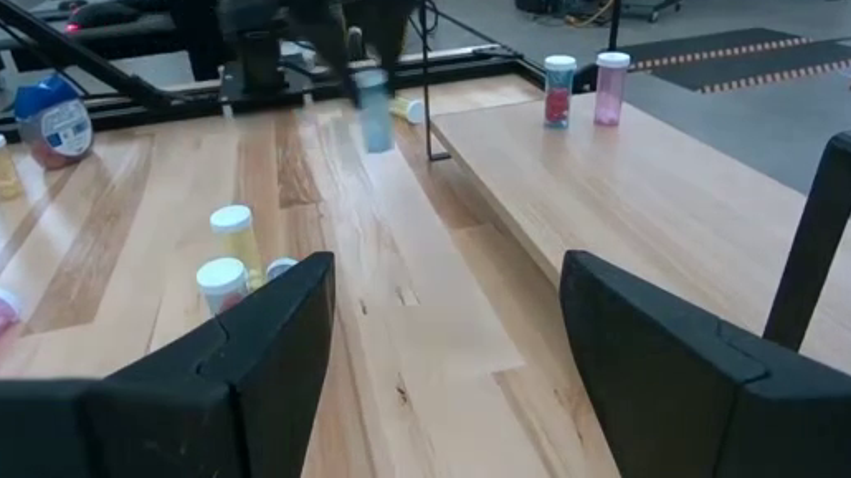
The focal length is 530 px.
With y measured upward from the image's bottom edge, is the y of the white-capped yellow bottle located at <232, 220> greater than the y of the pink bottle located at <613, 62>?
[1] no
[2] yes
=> 1
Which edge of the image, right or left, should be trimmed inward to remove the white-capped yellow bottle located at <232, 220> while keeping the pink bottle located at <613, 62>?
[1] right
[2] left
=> 2
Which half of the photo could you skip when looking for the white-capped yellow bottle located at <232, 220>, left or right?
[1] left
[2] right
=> 2
